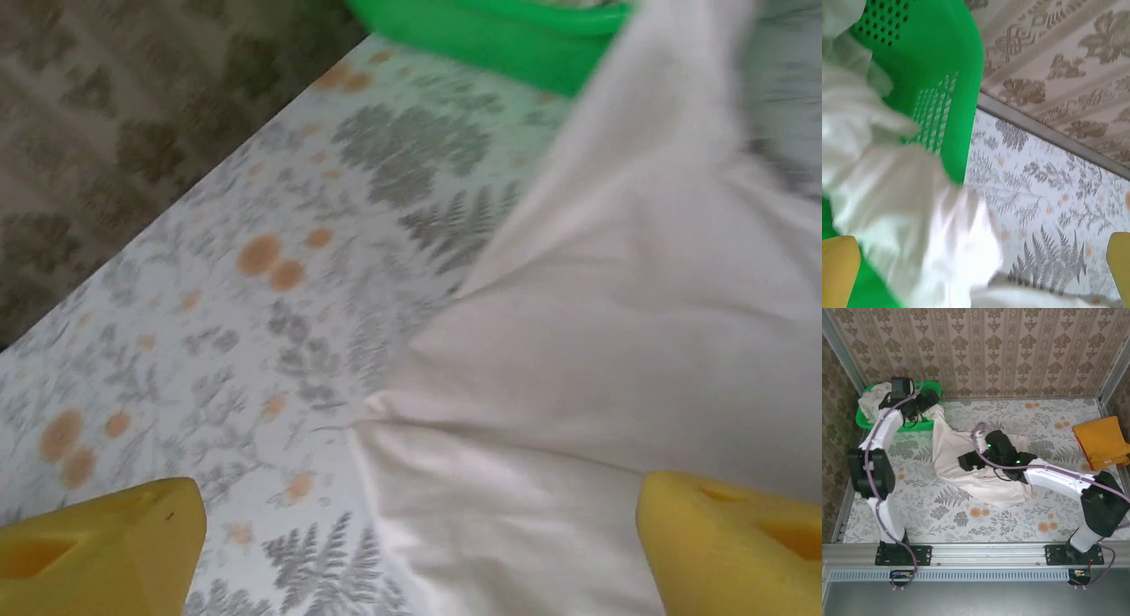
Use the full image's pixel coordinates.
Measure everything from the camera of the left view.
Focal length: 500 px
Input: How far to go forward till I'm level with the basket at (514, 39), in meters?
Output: about 0.32 meters
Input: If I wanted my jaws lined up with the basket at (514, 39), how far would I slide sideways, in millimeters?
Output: 70 millimeters to the right
